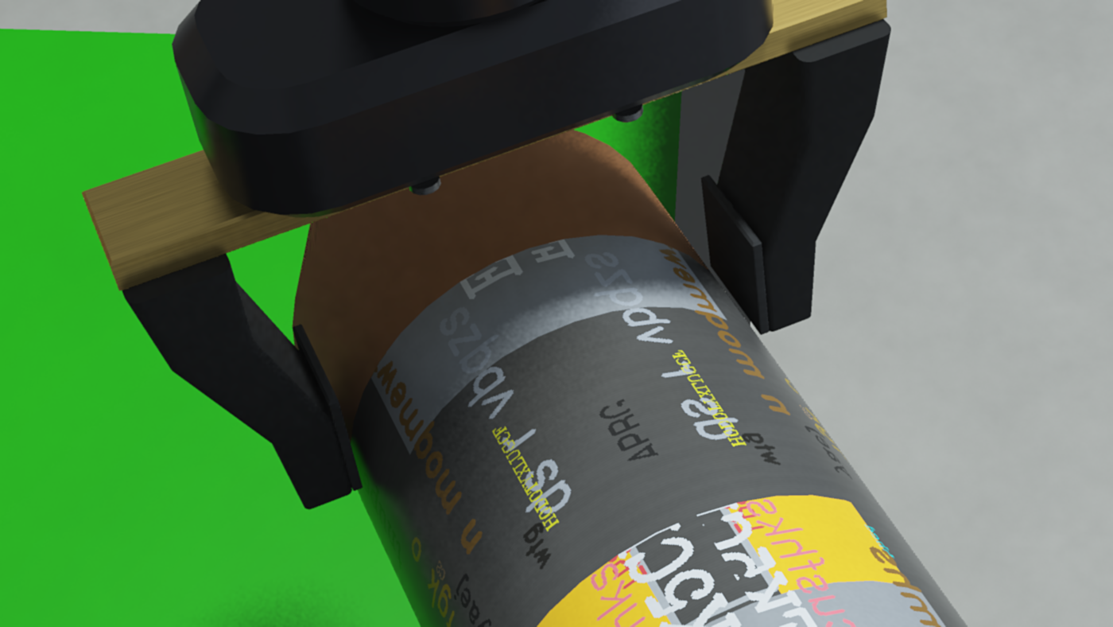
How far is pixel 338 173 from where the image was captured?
1.044 feet

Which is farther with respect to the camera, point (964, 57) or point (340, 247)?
point (964, 57)

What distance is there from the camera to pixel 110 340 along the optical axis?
785 mm

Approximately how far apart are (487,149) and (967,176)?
1680mm

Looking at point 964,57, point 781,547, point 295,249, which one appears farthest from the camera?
point 964,57

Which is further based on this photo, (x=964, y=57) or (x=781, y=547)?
(x=964, y=57)

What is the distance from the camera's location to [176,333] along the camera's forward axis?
1.101 feet

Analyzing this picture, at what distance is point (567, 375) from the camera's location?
34.6 cm

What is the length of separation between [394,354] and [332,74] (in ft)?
0.23

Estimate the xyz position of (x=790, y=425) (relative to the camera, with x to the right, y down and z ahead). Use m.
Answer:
(0.037, 0.018, 0.345)

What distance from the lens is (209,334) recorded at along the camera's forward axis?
338 millimetres

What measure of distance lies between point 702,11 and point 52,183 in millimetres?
547

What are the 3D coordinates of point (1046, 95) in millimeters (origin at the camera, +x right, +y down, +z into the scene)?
(454, -202, 2011)

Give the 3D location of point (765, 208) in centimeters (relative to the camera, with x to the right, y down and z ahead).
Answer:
(3.6, -1.8, 37.7)

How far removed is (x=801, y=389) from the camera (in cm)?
183.3

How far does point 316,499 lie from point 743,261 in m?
0.09

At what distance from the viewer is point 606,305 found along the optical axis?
358mm

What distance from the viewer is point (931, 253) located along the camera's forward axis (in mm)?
1911

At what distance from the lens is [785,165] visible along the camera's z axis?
369mm

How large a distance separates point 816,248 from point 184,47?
1.62 meters

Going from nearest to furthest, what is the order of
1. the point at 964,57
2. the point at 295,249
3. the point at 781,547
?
1. the point at 781,547
2. the point at 295,249
3. the point at 964,57

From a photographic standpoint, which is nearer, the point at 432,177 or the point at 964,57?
the point at 432,177

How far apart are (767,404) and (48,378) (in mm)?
481
